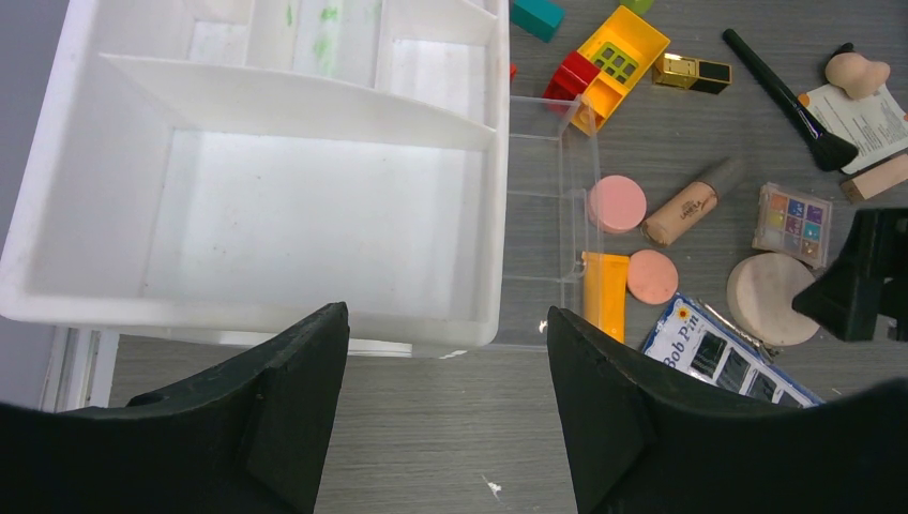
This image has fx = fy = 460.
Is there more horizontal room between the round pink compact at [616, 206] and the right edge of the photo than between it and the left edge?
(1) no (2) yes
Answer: 1
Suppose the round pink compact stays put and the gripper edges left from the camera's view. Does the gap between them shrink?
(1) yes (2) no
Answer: 2
